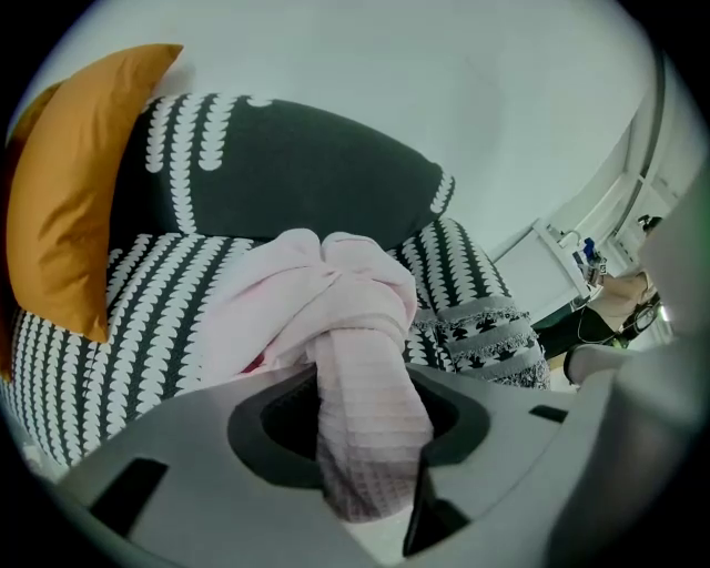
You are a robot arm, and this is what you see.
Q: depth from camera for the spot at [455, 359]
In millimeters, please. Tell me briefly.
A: Depth: 338 mm.
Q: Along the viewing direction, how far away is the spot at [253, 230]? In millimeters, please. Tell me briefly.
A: Depth: 341 mm.
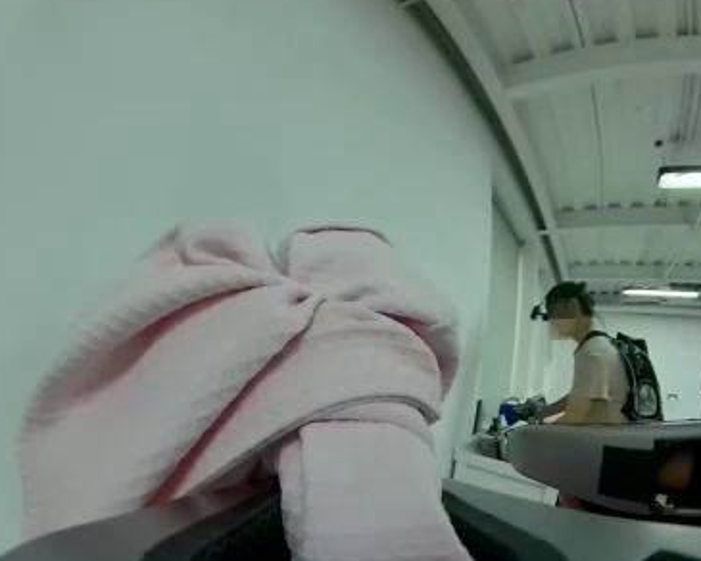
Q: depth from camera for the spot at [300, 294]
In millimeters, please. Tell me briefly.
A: Depth: 102 mm.
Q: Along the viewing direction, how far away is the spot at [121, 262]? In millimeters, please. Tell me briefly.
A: Depth: 370 mm.
